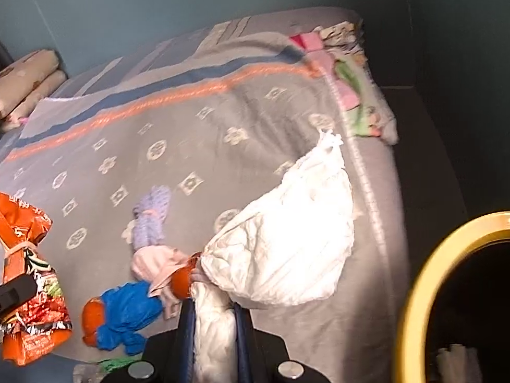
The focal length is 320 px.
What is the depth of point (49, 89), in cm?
169.7
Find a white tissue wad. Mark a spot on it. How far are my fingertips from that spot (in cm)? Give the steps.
Where the fingertips would meet: at (217, 315), depth: about 12.9 cm
White tissue wad: at (283, 251), depth: about 10.4 cm
Forward = object depth - fingertip depth = 10.4 - 12.9 = -2.5 cm
Right of the fingertips: about 2.2 cm
Down from the fingertips: about -2.8 cm
Straight-line distance = sqrt(forward^2 + right^2 + down^2) = sqrt((-2.5)^2 + 2.2^2 + (-2.8)^2) = 4.4 cm
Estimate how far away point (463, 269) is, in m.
0.23
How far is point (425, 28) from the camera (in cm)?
94.0
